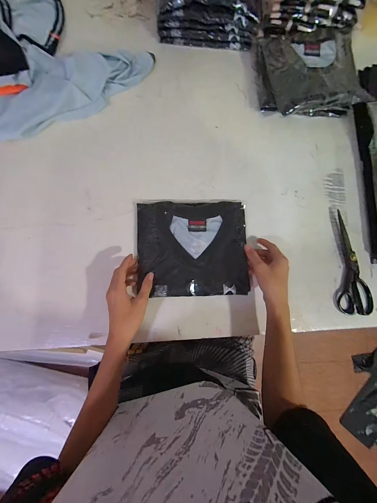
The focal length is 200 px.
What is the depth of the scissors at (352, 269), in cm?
46.9
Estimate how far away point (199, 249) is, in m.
0.432
